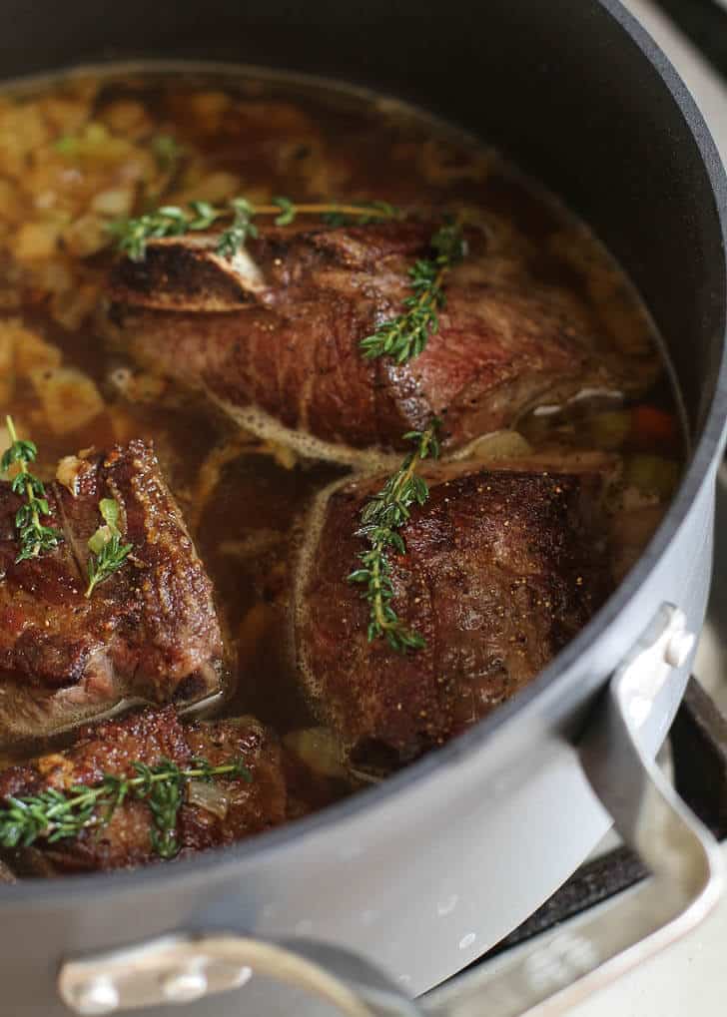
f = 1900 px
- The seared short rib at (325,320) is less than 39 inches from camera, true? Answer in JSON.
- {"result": true}
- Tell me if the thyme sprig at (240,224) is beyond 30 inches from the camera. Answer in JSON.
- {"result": false}
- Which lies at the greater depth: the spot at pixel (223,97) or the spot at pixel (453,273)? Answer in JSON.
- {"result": "spot at pixel (223,97)"}
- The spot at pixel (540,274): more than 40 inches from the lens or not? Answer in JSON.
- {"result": false}
